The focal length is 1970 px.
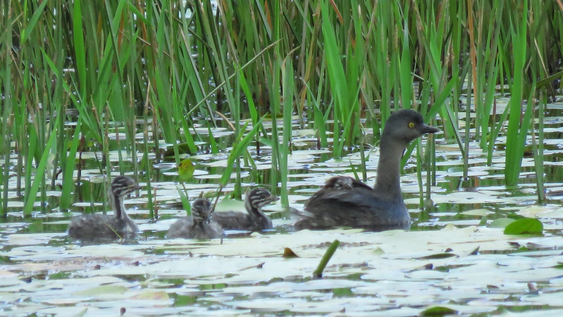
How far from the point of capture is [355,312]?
247 inches

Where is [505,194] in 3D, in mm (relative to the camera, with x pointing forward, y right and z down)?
(11445, 1296, 207)

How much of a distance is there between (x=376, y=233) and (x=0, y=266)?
234 cm

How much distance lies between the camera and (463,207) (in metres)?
10.9

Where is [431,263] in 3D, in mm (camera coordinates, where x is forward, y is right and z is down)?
(7672, 582, 408)

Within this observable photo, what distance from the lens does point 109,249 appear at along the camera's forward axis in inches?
349

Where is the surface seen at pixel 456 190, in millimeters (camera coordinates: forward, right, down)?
(11773, 1045, 193)

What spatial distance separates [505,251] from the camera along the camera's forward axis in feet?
27.0

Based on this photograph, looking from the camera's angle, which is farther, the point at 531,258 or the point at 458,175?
the point at 458,175

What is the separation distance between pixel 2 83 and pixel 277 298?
936 centimetres

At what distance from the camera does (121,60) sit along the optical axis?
38.7 feet

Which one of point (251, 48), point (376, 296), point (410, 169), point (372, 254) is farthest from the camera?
point (251, 48)

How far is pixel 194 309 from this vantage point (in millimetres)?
6465

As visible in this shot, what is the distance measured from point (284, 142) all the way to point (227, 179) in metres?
0.44

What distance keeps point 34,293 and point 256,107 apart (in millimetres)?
13256

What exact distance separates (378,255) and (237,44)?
10138 mm

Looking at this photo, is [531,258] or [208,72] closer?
[531,258]

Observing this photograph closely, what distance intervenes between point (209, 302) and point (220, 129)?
36.7 feet

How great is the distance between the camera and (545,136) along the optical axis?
1587 cm

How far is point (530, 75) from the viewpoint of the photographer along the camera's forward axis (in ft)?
67.6

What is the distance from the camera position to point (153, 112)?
13.1 m

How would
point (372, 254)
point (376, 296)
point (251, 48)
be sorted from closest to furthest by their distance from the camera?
point (376, 296) < point (372, 254) < point (251, 48)

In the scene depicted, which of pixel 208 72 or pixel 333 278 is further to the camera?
pixel 208 72
